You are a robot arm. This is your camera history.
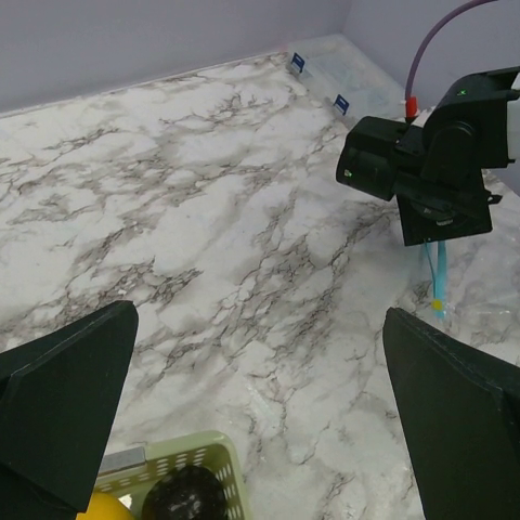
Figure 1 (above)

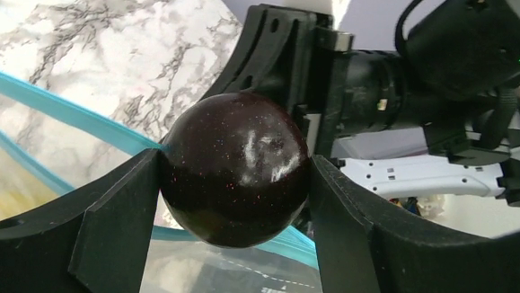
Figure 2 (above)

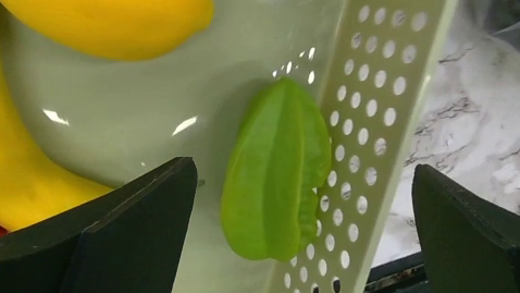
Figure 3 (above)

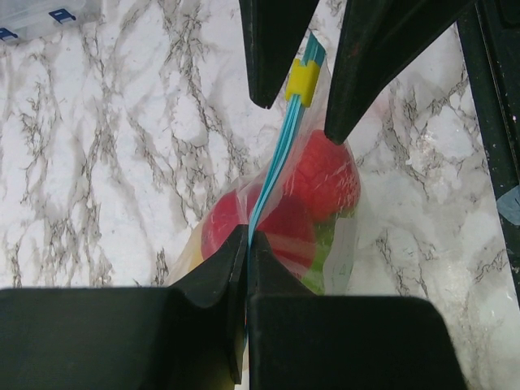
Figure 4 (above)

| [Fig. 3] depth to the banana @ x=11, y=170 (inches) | 7 |
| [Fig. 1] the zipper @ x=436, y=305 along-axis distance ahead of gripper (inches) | 9 |
